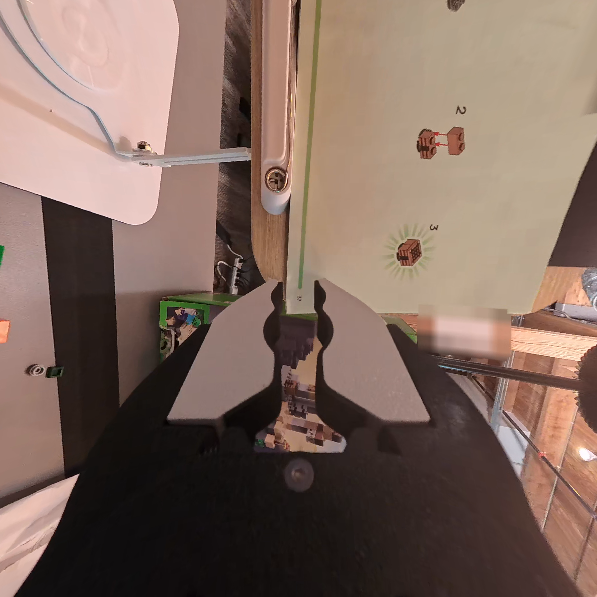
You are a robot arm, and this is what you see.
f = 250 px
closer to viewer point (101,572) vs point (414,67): point (101,572)
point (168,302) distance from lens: 0.264 meters
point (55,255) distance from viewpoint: 0.183 meters
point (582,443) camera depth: 2.836 meters
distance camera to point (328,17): 0.109 meters
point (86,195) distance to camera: 0.193 meters
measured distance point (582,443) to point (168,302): 4.537 meters
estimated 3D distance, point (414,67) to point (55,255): 0.253 meters
